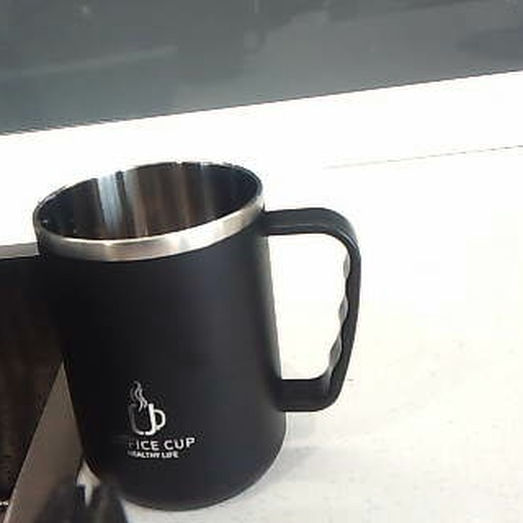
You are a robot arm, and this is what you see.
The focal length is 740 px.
Before I do anything, I need to know how wide the mug is. Answer: 108 mm.
What's the distance from my viewpoint to the mug? Answer: 231 mm.
